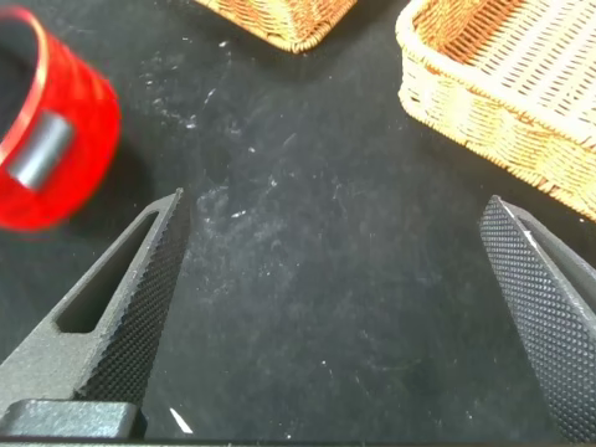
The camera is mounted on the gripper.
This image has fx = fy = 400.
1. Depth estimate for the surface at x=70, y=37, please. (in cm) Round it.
Roughly 45 cm.
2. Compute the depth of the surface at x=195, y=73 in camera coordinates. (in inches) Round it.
Close to 15 in.
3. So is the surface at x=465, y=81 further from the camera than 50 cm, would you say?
no
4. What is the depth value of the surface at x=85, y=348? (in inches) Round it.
Depth: 3 in.
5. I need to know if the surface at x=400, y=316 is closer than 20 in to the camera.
yes
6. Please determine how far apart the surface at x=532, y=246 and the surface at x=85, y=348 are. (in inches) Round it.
Estimated: 4 in.
